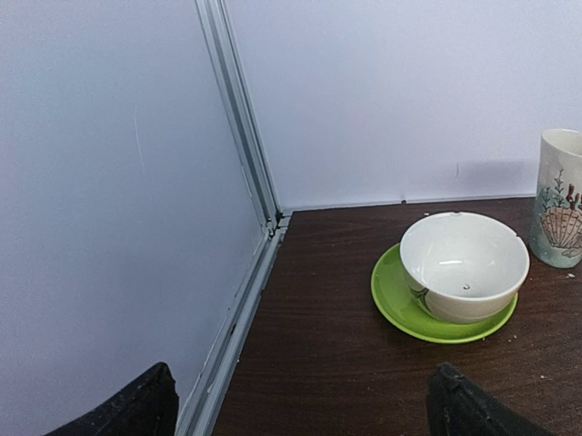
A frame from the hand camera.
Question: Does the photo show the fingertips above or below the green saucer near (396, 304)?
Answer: below

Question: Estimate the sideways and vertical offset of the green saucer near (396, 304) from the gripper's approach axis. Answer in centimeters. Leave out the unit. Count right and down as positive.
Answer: +9.2, +9.5

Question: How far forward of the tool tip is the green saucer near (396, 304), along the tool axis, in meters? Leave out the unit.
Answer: 0.160

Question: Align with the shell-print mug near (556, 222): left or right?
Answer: right

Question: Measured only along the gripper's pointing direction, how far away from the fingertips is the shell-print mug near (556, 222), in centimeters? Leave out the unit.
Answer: 16.2

